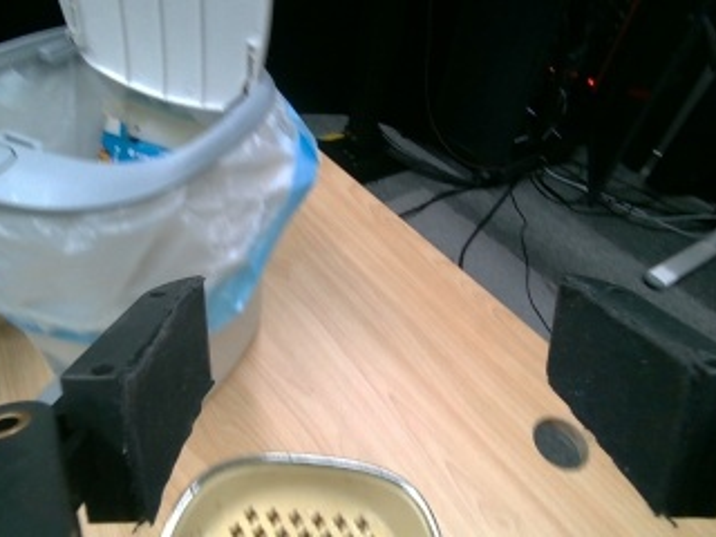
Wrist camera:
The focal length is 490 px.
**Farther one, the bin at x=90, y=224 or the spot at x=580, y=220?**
the spot at x=580, y=220

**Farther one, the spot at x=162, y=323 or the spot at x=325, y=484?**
the spot at x=325, y=484

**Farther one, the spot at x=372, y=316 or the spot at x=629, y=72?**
the spot at x=629, y=72

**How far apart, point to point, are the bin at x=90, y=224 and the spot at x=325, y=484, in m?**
0.187 m

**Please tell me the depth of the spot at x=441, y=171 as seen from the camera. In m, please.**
1.867 m

